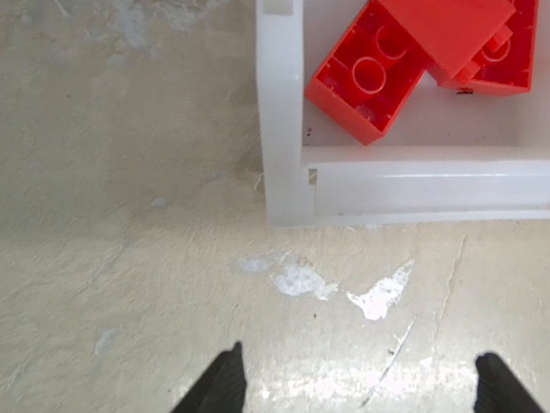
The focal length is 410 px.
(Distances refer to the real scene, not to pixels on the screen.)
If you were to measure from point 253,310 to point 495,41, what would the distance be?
13.3 centimetres

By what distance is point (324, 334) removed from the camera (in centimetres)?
17.7

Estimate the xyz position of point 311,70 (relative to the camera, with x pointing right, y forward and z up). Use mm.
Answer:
(15, 160, 51)

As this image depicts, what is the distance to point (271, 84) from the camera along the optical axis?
9.3cm

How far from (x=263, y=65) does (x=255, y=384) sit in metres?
0.13

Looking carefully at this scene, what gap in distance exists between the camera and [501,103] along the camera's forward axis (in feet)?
0.52

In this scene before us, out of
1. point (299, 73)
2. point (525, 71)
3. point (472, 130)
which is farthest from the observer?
point (472, 130)

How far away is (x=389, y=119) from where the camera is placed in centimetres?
13.8

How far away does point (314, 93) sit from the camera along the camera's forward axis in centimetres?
14.4

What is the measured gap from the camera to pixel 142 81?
0.549 feet

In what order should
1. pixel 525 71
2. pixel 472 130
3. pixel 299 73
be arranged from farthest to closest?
pixel 472 130
pixel 525 71
pixel 299 73

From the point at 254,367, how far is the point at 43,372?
7.5 centimetres

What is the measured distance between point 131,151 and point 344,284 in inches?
3.80

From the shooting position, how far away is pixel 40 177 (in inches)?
6.82

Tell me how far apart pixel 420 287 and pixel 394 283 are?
0.47 inches

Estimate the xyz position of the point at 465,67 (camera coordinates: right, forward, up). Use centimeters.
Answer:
(6.7, 12.9, 4.5)

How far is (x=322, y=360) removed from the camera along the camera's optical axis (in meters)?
0.18

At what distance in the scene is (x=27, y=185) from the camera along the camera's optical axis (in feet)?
0.57

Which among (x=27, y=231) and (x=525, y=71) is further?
(x=27, y=231)

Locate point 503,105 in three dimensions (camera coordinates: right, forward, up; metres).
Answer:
(0.099, 0.159, 0.040)

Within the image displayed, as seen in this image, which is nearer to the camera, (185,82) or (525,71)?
(525,71)

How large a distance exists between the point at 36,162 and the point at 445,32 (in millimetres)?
154
